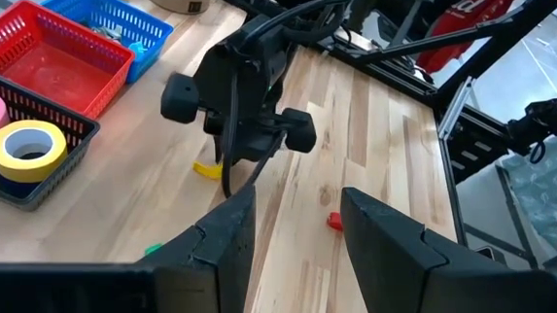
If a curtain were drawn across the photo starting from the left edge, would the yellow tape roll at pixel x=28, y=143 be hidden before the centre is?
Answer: yes
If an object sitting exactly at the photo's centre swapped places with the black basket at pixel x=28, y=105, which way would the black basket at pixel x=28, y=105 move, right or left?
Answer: right
